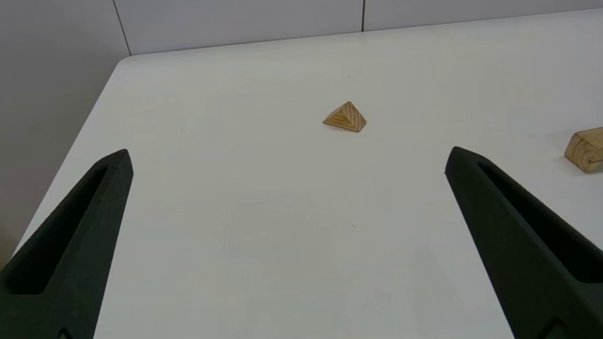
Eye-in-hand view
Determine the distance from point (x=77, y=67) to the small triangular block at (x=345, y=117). 50.7 centimetres
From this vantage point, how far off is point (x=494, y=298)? That's 32.8 centimetres.
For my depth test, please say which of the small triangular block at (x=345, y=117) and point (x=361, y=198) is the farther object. the small triangular block at (x=345, y=117)
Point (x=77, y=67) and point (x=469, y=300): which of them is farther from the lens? Point (x=77, y=67) sits farther back.
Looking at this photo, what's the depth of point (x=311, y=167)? 45.2 centimetres.
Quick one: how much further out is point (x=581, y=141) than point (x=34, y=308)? About 36.1 centimetres.
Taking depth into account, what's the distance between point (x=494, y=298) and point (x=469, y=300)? About 1.8 centimetres.
